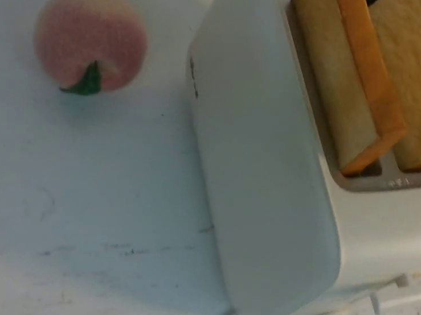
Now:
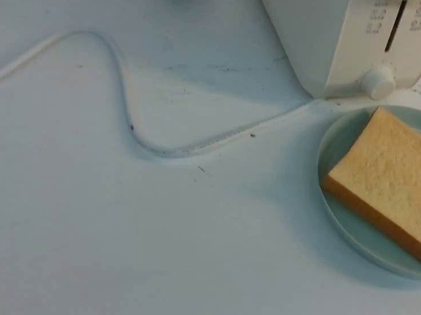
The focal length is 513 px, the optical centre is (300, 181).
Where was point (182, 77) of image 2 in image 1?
[63, 270]
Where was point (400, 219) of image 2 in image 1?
out of view
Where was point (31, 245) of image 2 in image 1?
out of view
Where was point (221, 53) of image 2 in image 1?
[127, 220]
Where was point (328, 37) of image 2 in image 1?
[275, 294]
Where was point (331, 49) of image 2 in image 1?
[276, 308]
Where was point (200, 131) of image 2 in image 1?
out of view
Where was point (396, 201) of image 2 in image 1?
out of view
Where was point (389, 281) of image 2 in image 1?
out of view
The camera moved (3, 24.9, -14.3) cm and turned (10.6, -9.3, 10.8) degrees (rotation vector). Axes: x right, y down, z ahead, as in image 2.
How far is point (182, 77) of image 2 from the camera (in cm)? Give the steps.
In image 1: (63, 270)
Lens distortion: small
Corrected for the turn = (63, 270) rotated by (-10.6, 9.3, -10.8) degrees = (176, 400)
Disparity in y = 400 - 77 = 323 px
Pixels from centre = 400 - 181 = 219 px
Depth = (focal length · move down - pixels from centre · move ahead) / disparity = (513 · 24.9 - 219 · (-14.3)) / 323 = (12773.7 - (-3131.7)) / 323 = 15905.4 / 323 = 49.2 cm
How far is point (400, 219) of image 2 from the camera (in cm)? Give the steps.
In image 1: out of view, so can't triangulate
Depth ≈ 41.9 cm
